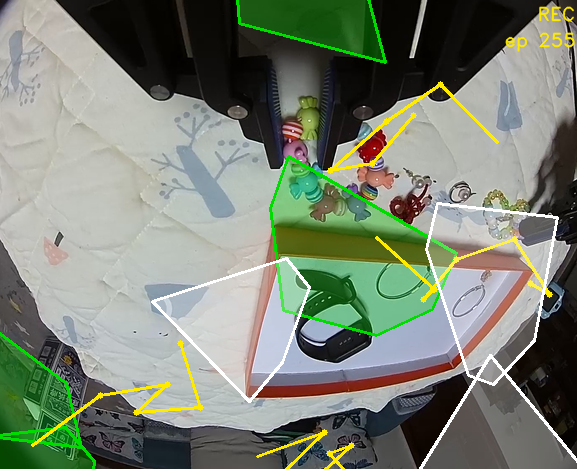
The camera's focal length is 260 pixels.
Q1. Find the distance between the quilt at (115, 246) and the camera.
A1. Approximately 14 centimetres

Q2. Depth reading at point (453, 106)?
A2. Approximately 12 centimetres

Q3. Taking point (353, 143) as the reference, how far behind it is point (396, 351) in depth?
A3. Approximately 14 centimetres

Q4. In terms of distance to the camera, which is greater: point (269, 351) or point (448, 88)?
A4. Point (269, 351)

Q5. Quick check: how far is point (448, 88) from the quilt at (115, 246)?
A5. Approximately 19 centimetres

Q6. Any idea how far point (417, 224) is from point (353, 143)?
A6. Approximately 8 centimetres

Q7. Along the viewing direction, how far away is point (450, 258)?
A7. Approximately 16 centimetres

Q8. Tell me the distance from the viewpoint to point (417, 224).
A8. Approximately 17 centimetres

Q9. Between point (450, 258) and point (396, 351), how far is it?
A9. Approximately 16 centimetres

